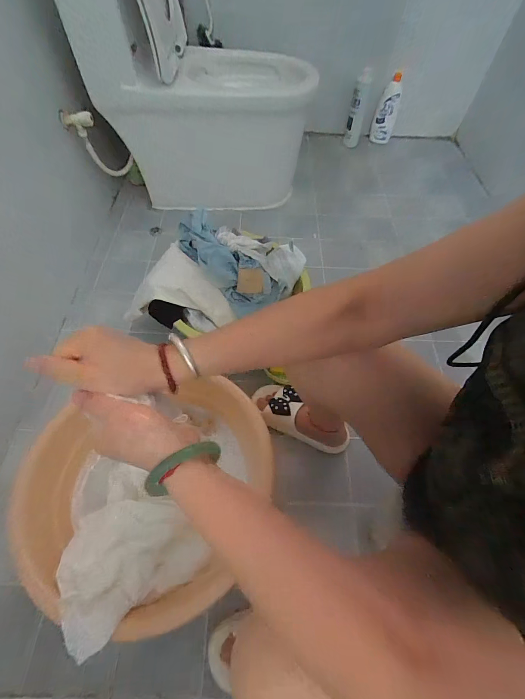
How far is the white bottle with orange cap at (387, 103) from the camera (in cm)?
144.5
